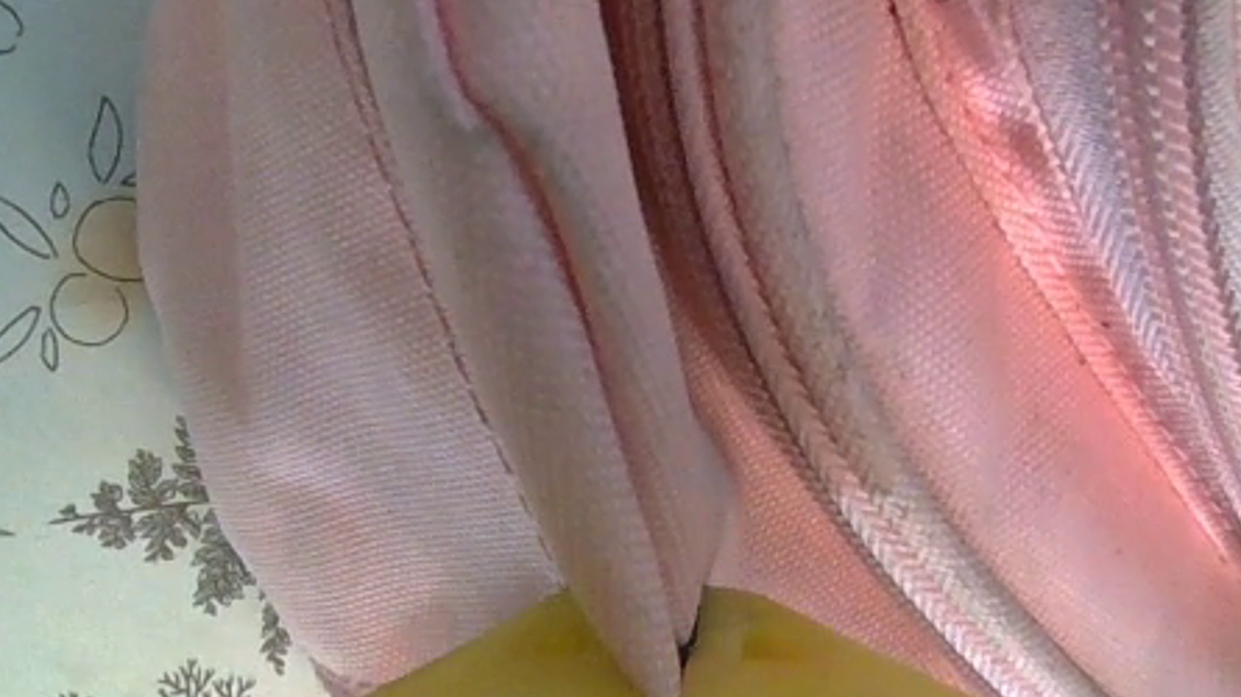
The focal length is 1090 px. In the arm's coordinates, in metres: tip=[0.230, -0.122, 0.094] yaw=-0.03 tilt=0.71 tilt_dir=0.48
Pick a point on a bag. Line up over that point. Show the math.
Bag: pixel (835, 98)
Spot straight below the gripper: (323, 428)
Gap right in the image ≈ 0.013 m
Gap up in the image ≈ 0.046 m
Image right, in the arm's axes = (cos(yaw), sin(yaw)) = (cos(-0.03), sin(-0.03)) = (1.000, -0.030)
Image up, in the arm's axes = (-sin(yaw), cos(yaw)) = (0.030, 1.000)
Move = gap right × image right + gap up × image up = 0.013 × (1.000, -0.030) + 0.046 × (0.030, 1.000) = (0.014, 0.046) m
Goal = tip + move = (0.230, -0.122) + (0.014, 0.046) = (0.244, -0.076) m
Length of the move = √(0.014² + 0.046²) = 0.048 m
Already lined up (within 0.02 m)? 0.048 ≥ 0.02, so no
